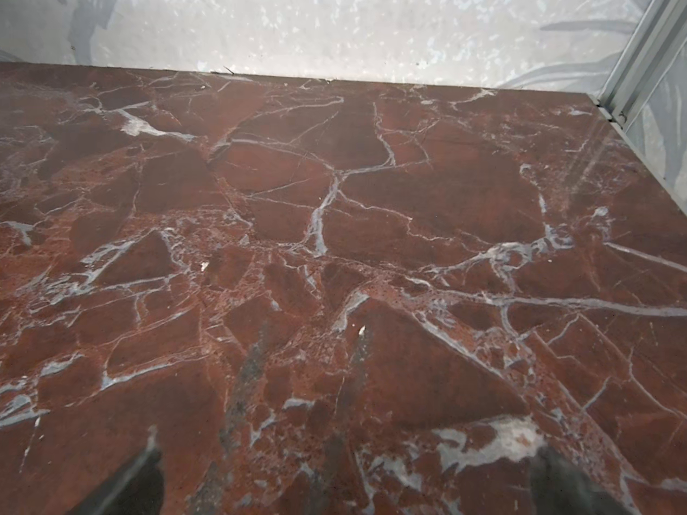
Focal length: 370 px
Pixel (612, 490) from pixel (474, 280), distance, in meters? A rough figure will do. Answer: approximately 0.11 m
Is the gap between the camera and pixel (474, 280) smaller than 0.11 m? Reply YES or NO. Answer: NO
depth of pixel (235, 107) relative to pixel (120, 258), how much more
(in meters) A rough figure will do. Answer: approximately 0.11 m
What's the camera depth reading for pixel (612, 490), in meters? A rough figure will do. Answer: approximately 0.16 m
How far back from the lens is pixel (572, 400), in meters? A rough figure will do. Answer: approximately 0.18 m
For this image, determine the depth of pixel (511, 450). (in meters) A rough figure will do. Answer: approximately 0.17 m
